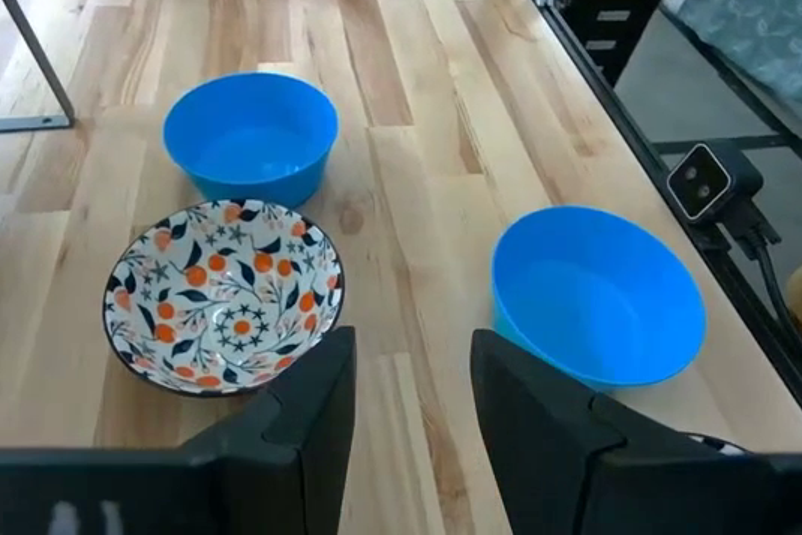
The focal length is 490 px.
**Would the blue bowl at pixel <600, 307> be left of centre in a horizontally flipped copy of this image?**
Yes

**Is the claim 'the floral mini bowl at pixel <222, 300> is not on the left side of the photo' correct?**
No

